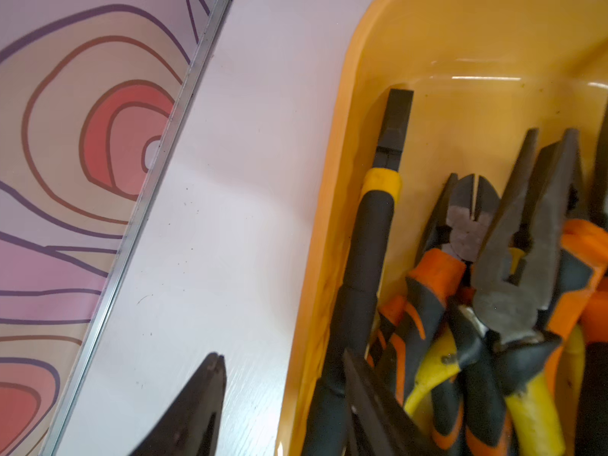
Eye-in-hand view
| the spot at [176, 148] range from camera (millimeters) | 183 |
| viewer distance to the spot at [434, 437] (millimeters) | 138 |
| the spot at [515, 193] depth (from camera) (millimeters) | 98 |
